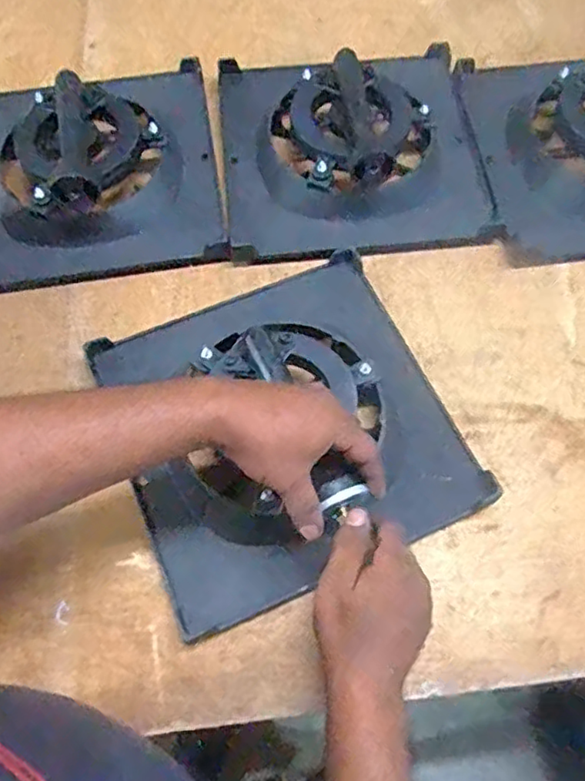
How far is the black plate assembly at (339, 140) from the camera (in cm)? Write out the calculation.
Endpoints: (222, 156), (479, 156)
True span ≈ 29.6 cm
Span in pixels = 479 − 222 = 257 px
Focal length ≈ 610 px
Depth = focal length × true span / span in pixels = 610 × 29.6 / 257 = 70.3 cm
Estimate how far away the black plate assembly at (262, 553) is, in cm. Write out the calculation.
Endpoints: (136, 501), (436, 393)
True span ≈ 28.9 cm
Span in pixels = √((436 − 136)² + (501 − 393)²) = 319 px
Depth = focal length × true span / span in pixels = 610 × 28.9 / 319 = 55.3 cm
